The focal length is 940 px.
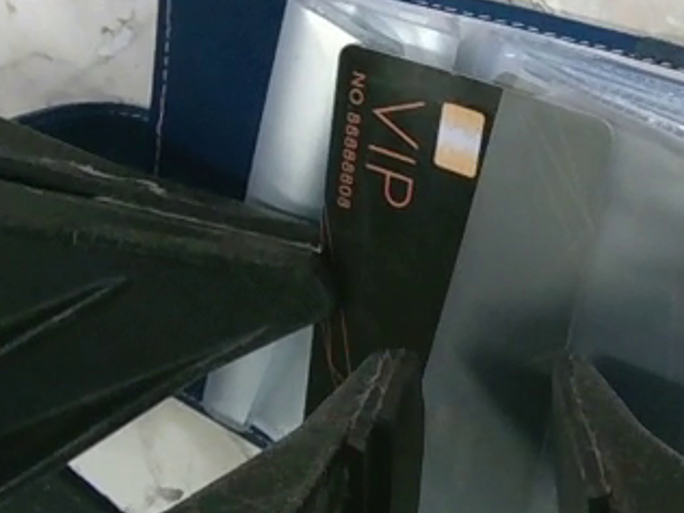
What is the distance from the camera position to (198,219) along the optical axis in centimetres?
17.0

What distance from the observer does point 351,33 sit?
0.171 m

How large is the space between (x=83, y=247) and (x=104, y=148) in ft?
0.230

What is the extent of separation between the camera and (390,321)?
6.81 inches

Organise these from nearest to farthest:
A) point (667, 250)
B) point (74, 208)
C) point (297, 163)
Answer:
point (667, 250) → point (74, 208) → point (297, 163)

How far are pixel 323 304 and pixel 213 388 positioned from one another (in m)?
0.053

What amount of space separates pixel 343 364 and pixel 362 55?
58mm

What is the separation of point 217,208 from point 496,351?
56 millimetres

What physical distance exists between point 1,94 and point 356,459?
7.22 inches

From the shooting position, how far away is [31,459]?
17.6 cm

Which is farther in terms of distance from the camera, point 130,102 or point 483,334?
point 130,102

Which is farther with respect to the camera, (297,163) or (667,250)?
(297,163)

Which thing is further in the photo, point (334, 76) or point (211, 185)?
point (211, 185)

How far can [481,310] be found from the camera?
0.160 meters

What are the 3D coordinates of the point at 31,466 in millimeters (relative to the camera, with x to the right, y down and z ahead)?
(-53, 37, 176)

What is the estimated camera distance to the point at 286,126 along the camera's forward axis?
0.186 m

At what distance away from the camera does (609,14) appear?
145 mm

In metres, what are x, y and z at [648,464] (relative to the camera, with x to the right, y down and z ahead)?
(0.031, 0.021, 0.092)

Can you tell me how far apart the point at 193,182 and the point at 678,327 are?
0.112m

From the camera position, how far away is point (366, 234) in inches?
6.80

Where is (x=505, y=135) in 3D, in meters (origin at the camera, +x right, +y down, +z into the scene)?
(0.027, -0.020, 0.152)

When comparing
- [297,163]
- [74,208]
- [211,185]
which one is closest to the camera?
[74,208]

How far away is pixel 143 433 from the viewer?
24.1 cm
